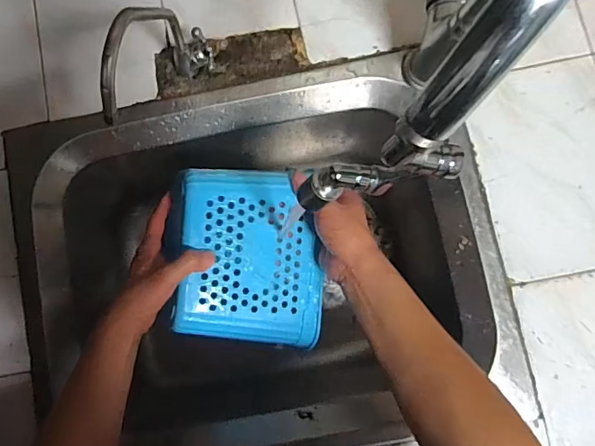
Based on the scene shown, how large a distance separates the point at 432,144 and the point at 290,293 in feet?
0.92

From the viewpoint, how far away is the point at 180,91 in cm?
51.3

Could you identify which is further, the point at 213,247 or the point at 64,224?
the point at 64,224

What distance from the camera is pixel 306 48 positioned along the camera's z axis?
0.54 m

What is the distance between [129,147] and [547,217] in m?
0.45

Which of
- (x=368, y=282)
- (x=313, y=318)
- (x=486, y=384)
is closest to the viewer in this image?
(x=486, y=384)

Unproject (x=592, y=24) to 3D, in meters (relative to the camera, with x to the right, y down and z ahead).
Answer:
(0.312, -0.214, 0.558)

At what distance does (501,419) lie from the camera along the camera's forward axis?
358 mm

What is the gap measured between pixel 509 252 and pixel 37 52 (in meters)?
0.56

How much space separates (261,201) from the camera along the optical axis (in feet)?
1.56

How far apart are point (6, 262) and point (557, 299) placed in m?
0.58

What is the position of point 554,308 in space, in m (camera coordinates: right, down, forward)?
(0.254, 0.087, 0.510)

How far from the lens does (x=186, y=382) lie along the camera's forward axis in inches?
25.01

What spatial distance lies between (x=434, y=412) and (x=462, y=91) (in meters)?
0.25

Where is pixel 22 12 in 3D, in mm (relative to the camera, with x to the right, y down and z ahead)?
(-323, -247, 521)

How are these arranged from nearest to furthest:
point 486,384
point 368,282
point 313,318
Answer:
point 486,384, point 368,282, point 313,318

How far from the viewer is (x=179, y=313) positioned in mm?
449

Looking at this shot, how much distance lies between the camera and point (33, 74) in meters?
0.51

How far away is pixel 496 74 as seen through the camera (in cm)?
21.0

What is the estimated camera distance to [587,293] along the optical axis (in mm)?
514

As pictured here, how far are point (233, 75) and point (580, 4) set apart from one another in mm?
380

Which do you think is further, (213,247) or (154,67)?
(154,67)
